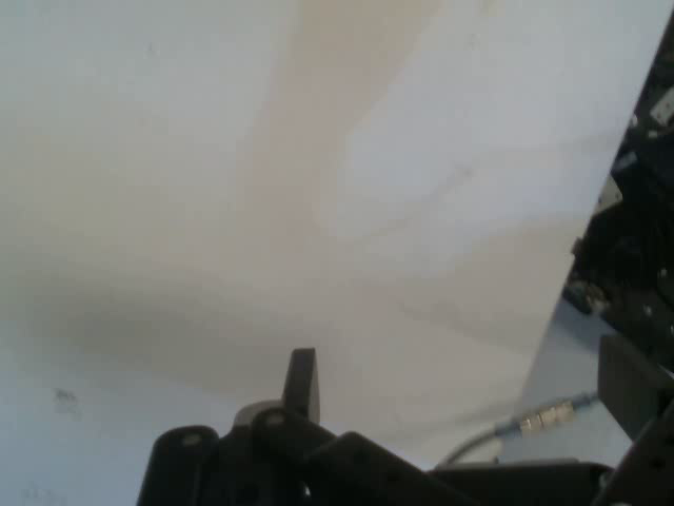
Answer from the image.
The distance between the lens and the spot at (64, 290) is 0.48 m.
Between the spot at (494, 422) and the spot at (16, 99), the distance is 0.43 m.
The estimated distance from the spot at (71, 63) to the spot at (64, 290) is 0.17 m.
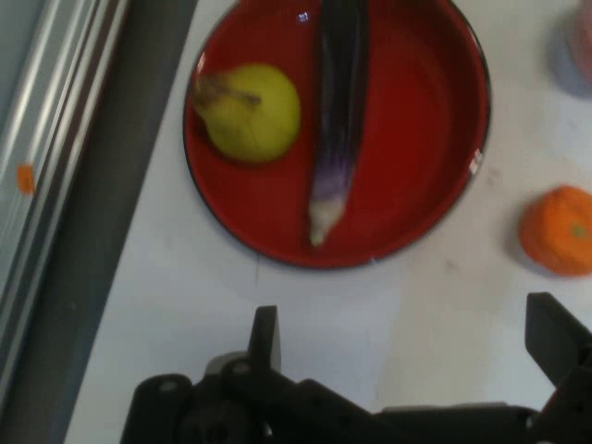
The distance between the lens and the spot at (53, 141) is 0.54 m.
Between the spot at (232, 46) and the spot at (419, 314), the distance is 0.27 m.
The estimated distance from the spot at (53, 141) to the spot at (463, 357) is 0.42 m.
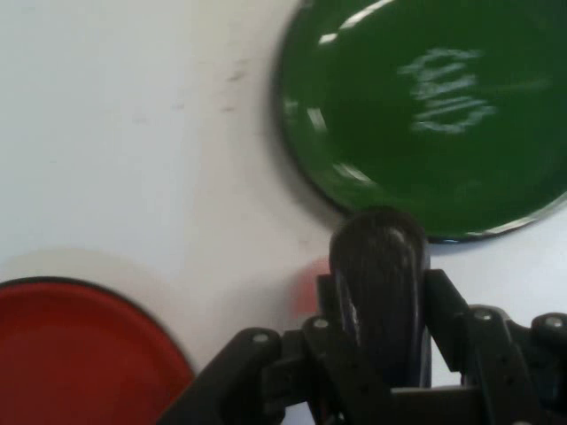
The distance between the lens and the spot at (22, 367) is 0.36 m.
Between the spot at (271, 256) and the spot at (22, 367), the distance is 0.18 m.
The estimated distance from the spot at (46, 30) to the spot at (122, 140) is 0.12 m.
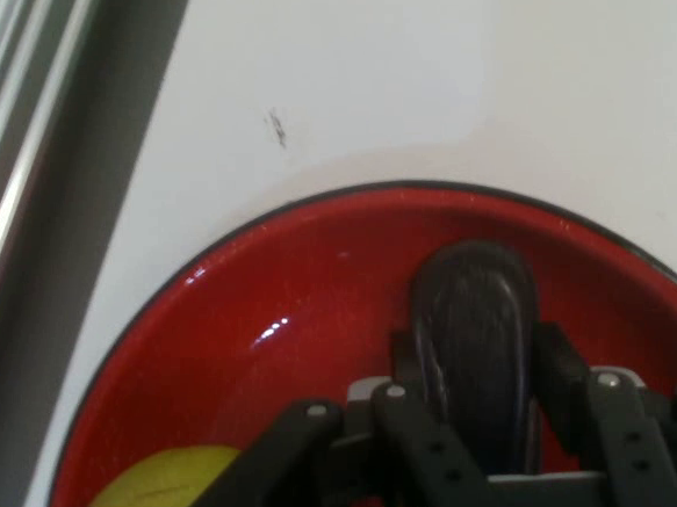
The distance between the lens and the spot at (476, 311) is 0.18 m.
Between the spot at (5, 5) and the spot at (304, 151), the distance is 0.20 m.
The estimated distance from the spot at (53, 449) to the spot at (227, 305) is 0.09 m.
